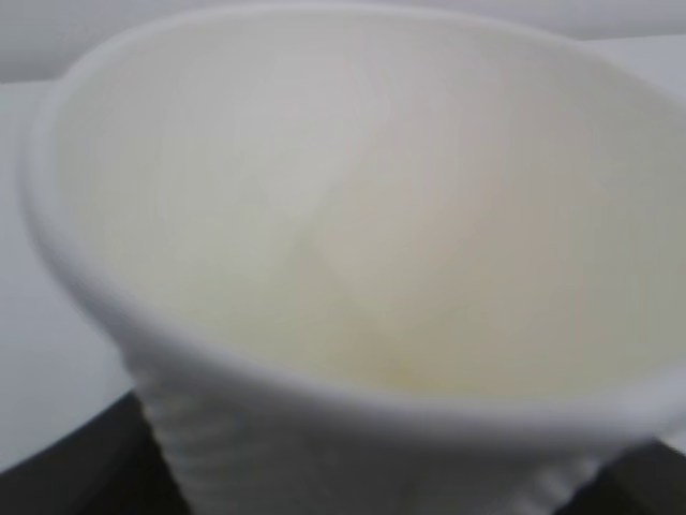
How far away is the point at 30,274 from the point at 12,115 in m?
0.120

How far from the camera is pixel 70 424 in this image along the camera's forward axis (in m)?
0.166

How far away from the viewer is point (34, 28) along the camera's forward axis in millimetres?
307

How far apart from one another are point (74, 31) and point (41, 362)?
220 mm

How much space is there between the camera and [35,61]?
321 millimetres

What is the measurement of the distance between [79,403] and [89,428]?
0.109m

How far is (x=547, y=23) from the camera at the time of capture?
411mm

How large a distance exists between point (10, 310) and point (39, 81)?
7.75 inches

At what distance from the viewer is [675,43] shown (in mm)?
417

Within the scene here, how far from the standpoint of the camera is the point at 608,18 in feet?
1.395

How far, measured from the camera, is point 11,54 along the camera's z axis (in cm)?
31.4

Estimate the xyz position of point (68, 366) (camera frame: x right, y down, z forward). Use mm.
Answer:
(-93, 43, 180)

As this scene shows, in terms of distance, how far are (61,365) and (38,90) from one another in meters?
0.189

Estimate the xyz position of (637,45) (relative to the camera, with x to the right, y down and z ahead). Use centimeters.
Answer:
(22.5, -14.8, 40.6)

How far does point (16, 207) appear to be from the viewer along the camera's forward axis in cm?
23.2

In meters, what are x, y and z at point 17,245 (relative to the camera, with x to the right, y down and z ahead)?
(-0.132, 0.002, 0.216)

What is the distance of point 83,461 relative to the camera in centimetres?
7.0
